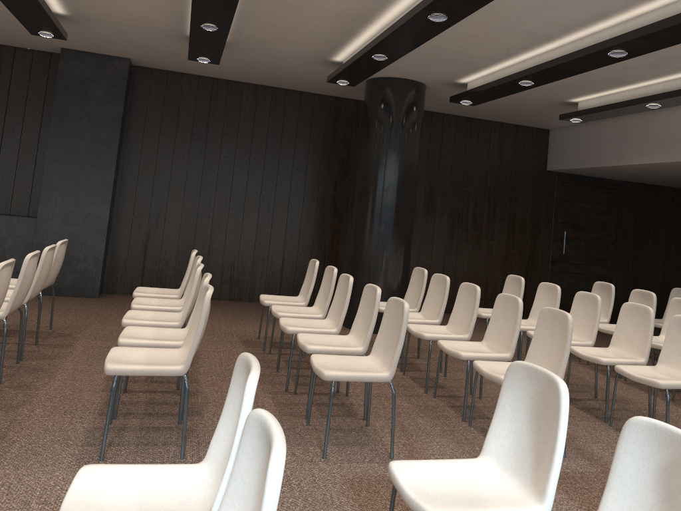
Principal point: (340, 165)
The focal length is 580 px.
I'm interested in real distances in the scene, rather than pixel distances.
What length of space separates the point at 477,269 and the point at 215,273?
13.5 ft

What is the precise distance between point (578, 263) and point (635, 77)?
4609 millimetres

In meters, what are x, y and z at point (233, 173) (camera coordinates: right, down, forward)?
(-1.54, 0.11, 8.41)

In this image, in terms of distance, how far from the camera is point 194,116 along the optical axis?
27.2 feet

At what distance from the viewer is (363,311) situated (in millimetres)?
4479

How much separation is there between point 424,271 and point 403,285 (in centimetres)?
102

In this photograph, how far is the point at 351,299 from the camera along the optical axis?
7.22 meters

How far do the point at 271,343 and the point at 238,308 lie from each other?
2.33 m

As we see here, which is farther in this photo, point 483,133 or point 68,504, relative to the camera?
point 483,133

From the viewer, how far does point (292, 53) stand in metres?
6.65

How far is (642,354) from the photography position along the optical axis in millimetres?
4765

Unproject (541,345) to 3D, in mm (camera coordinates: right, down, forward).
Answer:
(1432, 1283, 4150)

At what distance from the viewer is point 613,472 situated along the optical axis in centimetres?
182

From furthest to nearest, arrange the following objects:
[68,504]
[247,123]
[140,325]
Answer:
1. [247,123]
2. [140,325]
3. [68,504]

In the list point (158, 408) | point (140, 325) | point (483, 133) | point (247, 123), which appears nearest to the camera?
point (158, 408)

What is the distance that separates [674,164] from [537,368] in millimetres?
6329

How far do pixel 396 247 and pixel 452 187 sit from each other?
2504 mm

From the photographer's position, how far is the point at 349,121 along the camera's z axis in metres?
8.91

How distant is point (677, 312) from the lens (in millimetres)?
6004

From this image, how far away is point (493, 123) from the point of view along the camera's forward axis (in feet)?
31.4

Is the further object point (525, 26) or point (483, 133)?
point (483, 133)

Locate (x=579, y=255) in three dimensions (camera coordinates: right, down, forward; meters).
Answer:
(4.06, 1.54, 9.91)

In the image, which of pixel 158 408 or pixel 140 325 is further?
pixel 140 325
